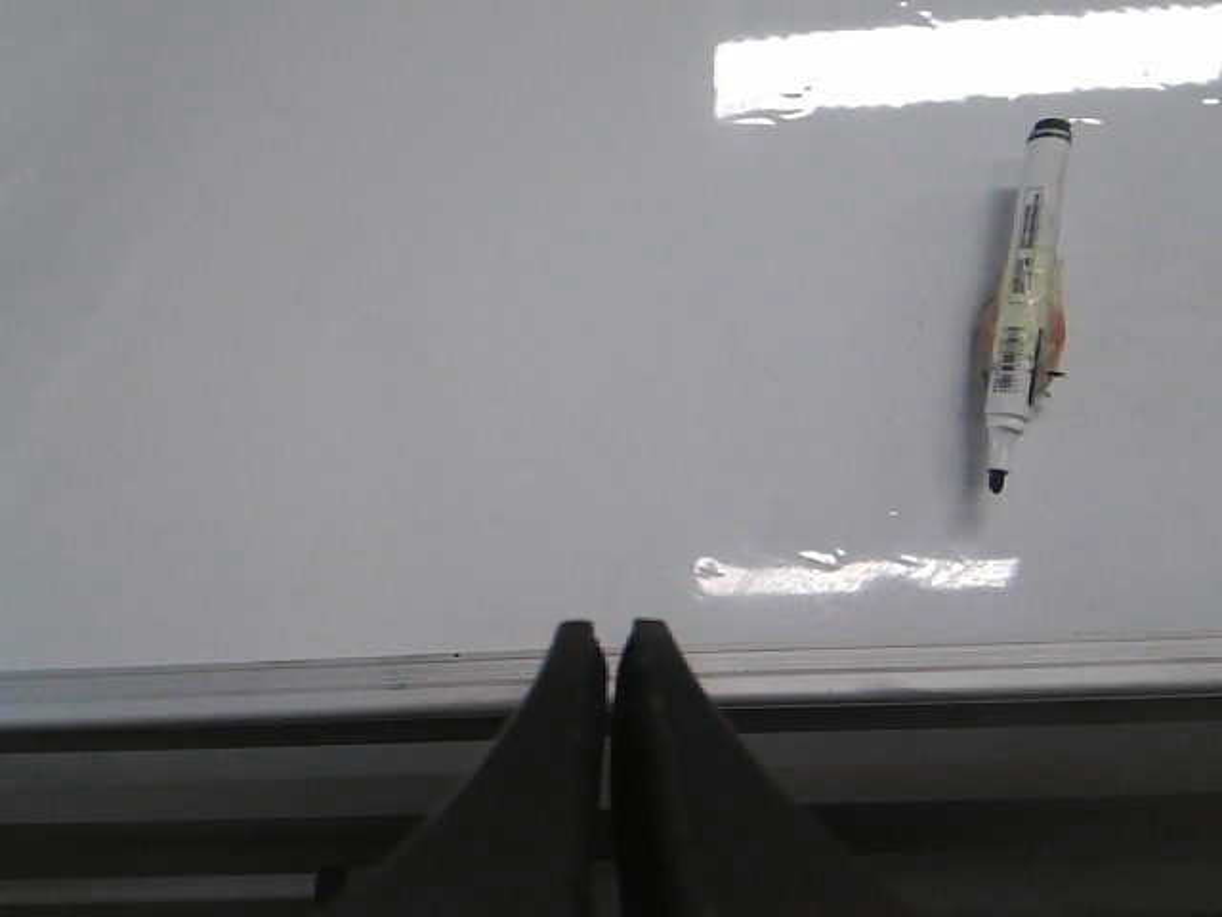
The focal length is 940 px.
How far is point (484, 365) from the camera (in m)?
0.349
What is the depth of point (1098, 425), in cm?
34.2
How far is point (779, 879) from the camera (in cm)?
6.6
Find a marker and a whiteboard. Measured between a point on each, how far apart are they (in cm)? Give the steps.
Marker: pixel (1024, 319), depth: about 32.5 cm
Whiteboard: pixel (430, 329), depth: about 35.2 cm
Difference across the image: about 20.9 cm
Depth difference = 35.2 - 32.5 = 2.7 cm
Distance = sqrt(difference across the image^2 + depth difference^2) = sqrt(20.9^2 + 2.7^2) = 21.1 cm
